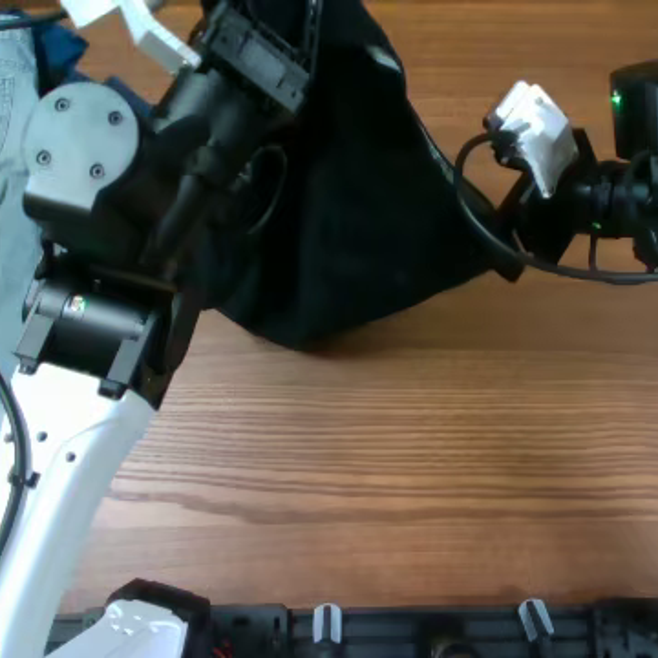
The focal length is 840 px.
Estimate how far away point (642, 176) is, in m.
0.613
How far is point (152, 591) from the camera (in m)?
0.700
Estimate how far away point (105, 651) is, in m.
0.576
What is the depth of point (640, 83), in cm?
56.8
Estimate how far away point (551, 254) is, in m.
0.673
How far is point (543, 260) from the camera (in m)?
0.678
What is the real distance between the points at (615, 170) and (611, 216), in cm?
3.6
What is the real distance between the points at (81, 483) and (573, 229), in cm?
41.3
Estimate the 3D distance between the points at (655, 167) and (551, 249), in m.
0.124
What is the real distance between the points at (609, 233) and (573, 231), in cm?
3.2
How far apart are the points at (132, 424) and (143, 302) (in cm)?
6.6
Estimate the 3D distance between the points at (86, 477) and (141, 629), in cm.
25.4
